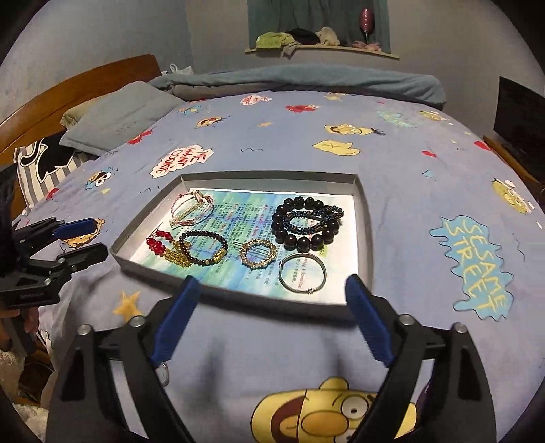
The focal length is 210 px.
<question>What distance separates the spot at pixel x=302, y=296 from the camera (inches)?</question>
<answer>7.2 inches</answer>
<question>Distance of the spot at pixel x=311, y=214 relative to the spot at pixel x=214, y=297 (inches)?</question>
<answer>6.0 inches</answer>
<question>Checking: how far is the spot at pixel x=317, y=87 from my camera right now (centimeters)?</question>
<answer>92.8 centimeters</answer>
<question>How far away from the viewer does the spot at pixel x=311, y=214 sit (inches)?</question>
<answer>10.2 inches</answer>
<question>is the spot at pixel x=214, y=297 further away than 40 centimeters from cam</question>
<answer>no</answer>
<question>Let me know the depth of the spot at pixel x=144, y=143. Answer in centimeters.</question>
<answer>61.4 centimeters</answer>
